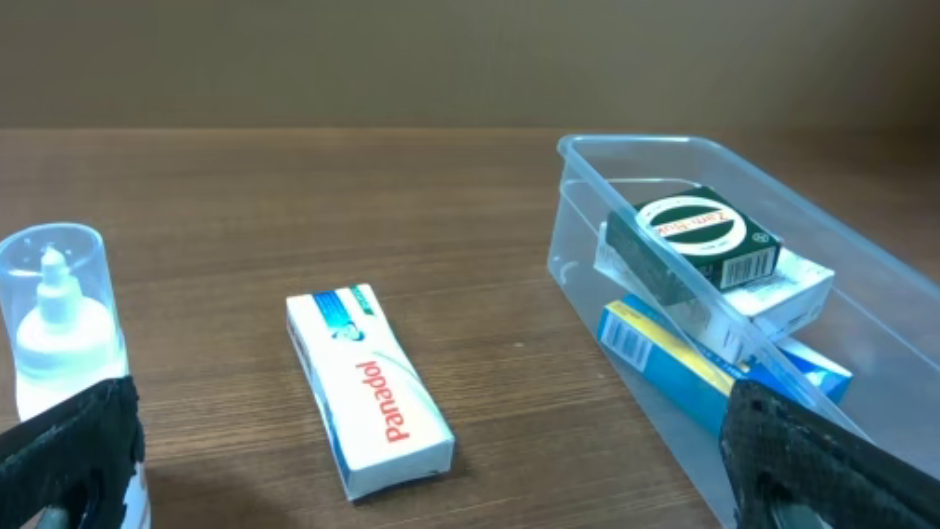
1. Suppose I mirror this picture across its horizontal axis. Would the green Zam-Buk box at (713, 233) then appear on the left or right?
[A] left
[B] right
[B]
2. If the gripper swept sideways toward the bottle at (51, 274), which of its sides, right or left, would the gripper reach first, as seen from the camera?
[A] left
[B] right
[B]
